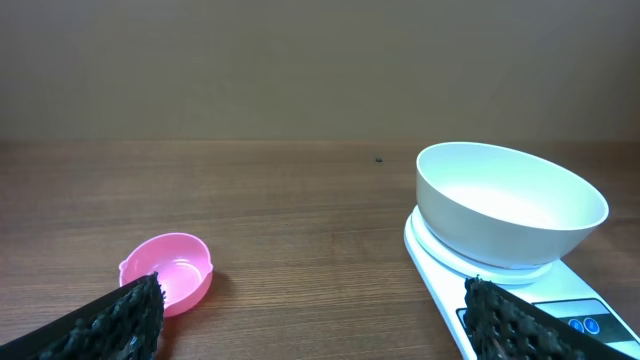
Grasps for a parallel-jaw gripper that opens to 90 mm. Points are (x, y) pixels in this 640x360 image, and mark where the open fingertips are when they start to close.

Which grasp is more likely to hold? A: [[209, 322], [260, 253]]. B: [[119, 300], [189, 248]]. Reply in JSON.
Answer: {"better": "B", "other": "misses"}

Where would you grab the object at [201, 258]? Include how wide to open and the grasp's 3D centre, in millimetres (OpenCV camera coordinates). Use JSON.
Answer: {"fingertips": [[175, 281], [212, 247]], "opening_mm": 52, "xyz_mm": [-124, 81, 318]}

